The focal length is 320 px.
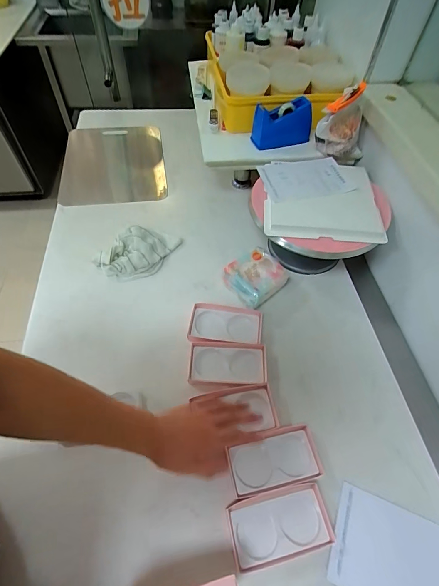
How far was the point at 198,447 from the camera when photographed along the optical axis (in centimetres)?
46.0

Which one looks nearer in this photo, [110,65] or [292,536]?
[292,536]

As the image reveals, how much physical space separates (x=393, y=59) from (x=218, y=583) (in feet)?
3.390

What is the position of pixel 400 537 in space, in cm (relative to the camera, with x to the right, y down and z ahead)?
(27.0, 36.5, 48.0)

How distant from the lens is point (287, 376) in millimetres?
630

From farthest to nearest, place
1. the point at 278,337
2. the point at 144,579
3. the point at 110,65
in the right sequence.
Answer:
the point at 110,65 > the point at 278,337 > the point at 144,579

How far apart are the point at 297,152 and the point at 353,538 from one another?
78.1 centimetres

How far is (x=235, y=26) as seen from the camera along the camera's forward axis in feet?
2.897

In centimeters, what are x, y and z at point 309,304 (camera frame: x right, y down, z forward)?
(19.5, 2.5, 70.1)

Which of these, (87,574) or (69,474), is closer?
(87,574)

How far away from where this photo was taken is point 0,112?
1623 millimetres

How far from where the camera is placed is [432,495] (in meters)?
0.507

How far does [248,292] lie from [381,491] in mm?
400

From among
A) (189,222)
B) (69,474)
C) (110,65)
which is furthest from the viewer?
(110,65)

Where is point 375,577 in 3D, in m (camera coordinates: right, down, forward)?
(0.220, 0.400, 0.454)

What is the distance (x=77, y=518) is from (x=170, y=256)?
524mm

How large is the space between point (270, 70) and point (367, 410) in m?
0.817

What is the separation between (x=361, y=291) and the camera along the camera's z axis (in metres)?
0.803

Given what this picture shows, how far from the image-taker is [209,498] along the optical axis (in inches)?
19.38

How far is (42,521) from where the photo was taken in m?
0.469

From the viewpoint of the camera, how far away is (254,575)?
43.8 centimetres

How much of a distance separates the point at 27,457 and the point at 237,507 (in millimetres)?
335

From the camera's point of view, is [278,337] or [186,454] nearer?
[186,454]
